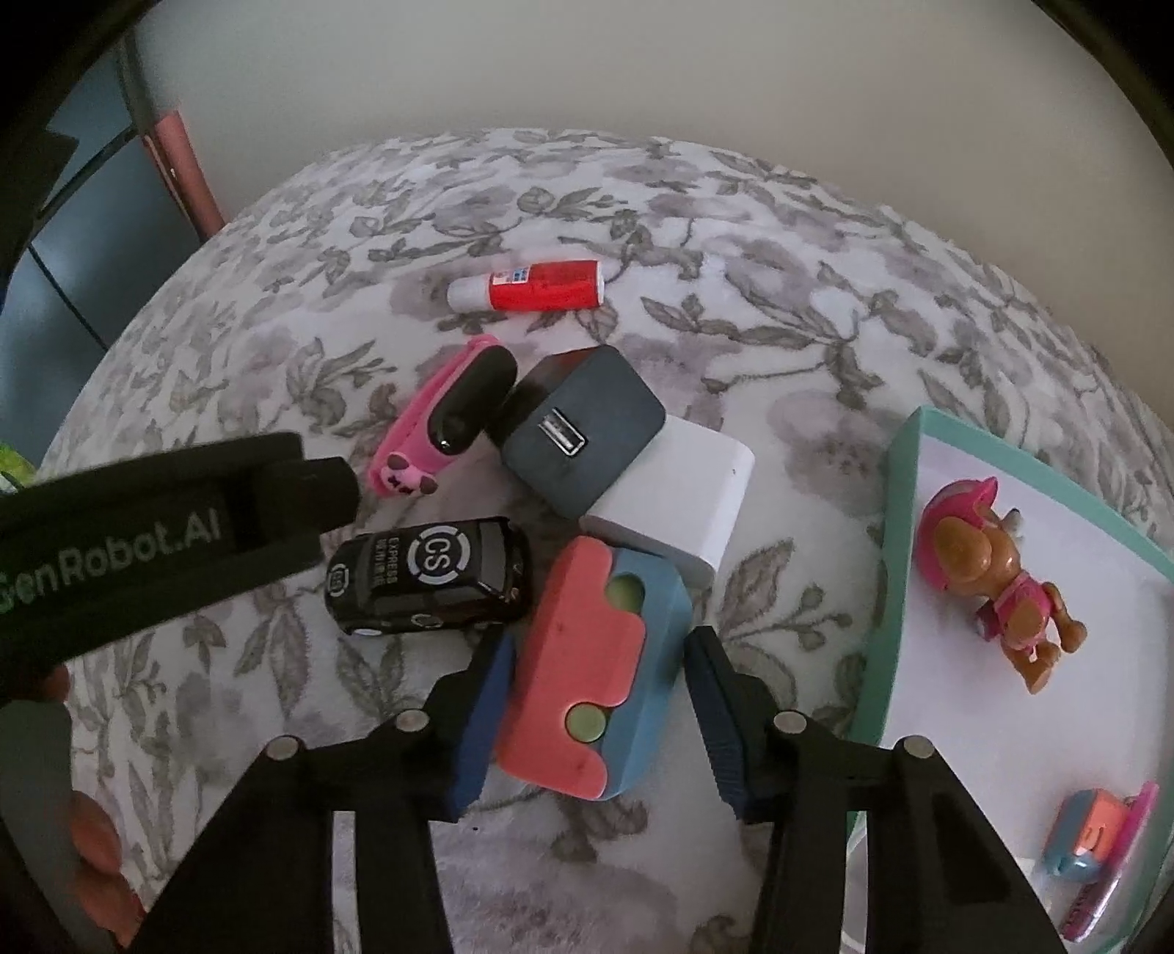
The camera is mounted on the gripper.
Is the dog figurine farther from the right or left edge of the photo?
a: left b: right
a: left
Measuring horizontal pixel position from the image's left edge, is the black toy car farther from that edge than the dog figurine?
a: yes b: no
b: no
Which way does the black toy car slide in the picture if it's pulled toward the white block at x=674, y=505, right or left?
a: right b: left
a: right
